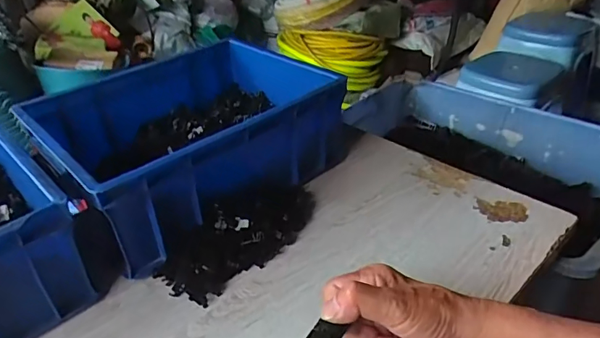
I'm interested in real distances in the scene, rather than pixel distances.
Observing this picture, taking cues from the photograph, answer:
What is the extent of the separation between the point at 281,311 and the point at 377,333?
119 mm

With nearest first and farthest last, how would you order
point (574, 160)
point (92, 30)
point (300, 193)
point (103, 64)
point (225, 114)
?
point (300, 193) → point (225, 114) → point (574, 160) → point (103, 64) → point (92, 30)

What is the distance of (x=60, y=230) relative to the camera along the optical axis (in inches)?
16.24

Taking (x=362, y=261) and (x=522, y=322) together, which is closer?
(x=522, y=322)

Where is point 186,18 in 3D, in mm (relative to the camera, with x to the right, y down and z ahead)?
(-552, -731, 2258)

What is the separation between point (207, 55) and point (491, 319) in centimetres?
54.6

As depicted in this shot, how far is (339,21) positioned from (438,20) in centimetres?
55.6

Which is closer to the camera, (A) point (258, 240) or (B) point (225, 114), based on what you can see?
(A) point (258, 240)

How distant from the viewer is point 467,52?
7.966ft

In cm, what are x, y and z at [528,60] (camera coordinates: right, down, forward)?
(84.0, -40.0, 170.6)

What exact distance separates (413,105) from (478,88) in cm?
67.2

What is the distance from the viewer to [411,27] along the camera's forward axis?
2.098 meters

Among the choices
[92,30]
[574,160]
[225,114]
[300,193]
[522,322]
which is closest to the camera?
[522,322]

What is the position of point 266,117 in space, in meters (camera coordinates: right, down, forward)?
(-0.037, -0.057, 0.509)

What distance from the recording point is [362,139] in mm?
686

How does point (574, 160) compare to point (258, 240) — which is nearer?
point (258, 240)

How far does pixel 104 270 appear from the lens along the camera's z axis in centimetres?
52.0

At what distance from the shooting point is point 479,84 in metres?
1.547

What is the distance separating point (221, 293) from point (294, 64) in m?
0.331

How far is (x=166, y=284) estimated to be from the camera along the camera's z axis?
48.3cm

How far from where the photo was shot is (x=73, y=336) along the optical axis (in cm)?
43.7

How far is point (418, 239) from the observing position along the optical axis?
0.524m

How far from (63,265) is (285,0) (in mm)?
1707
